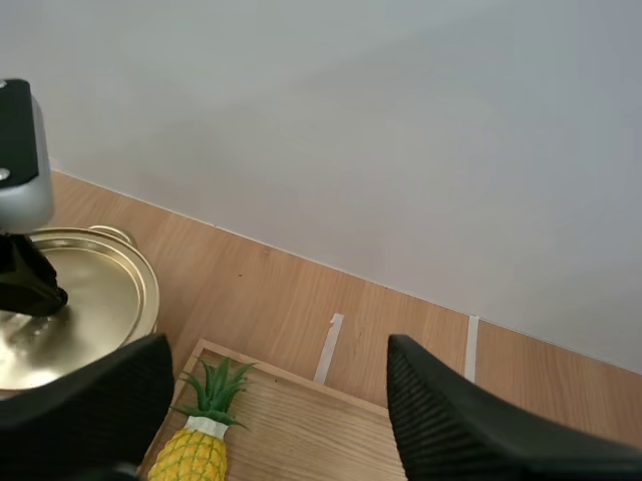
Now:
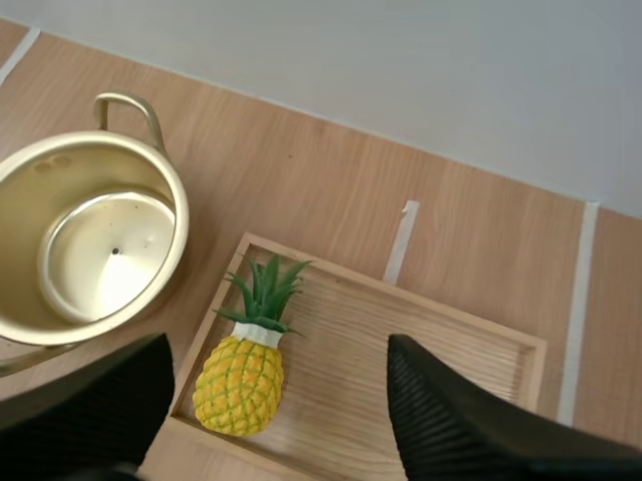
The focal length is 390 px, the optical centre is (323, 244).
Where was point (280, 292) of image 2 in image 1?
[228, 389]
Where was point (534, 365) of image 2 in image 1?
hidden
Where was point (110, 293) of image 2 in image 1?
hidden
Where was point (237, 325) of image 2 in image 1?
[190, 418]
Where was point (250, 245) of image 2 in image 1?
[203, 349]
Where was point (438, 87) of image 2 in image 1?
[354, 231]
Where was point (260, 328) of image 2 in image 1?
[210, 420]
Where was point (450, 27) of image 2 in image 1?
[359, 196]
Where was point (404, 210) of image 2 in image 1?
[332, 322]
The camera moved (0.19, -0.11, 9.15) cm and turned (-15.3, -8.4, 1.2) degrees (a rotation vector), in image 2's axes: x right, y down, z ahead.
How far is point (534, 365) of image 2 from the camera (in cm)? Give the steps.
In image 1: hidden, so can't triangulate
Estimated depth: about 30.2 cm
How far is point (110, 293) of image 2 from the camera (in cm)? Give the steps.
In image 1: hidden, so can't triangulate
Estimated depth: about 33.5 cm
